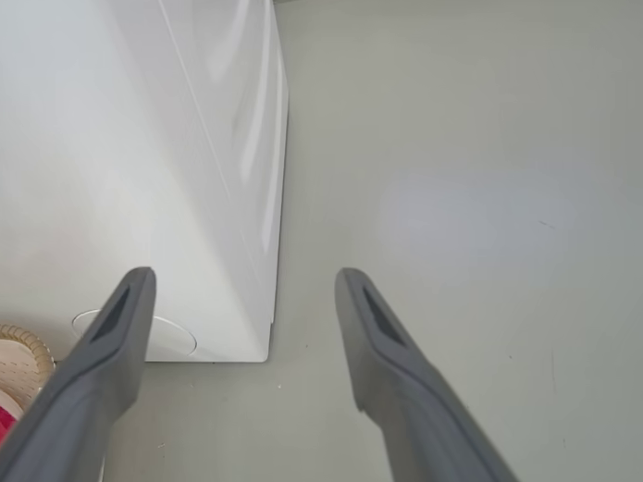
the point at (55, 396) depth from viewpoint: 6.2 cm
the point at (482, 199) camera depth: 50.1 cm
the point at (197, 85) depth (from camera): 23.1 cm
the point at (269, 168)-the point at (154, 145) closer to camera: the point at (154, 145)
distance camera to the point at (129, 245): 25.0 cm
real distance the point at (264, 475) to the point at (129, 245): 21.3 cm
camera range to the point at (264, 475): 35.2 cm
